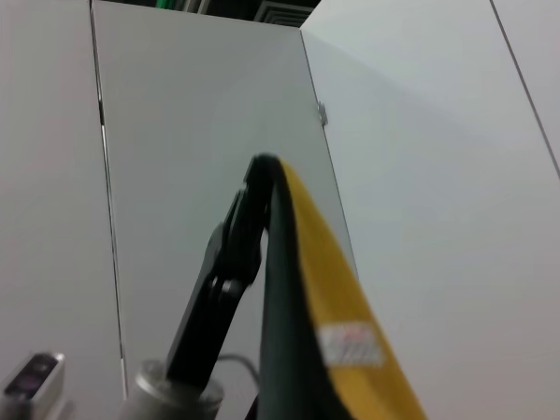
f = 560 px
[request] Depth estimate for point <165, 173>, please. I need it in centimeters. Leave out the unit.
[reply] 91.8
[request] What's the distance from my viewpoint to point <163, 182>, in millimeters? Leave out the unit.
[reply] 910
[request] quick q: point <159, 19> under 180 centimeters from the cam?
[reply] yes
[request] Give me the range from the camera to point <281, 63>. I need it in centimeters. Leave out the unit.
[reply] 109.0
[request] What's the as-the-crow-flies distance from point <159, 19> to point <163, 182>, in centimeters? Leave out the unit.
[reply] 31.0
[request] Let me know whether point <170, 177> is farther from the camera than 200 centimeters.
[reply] no
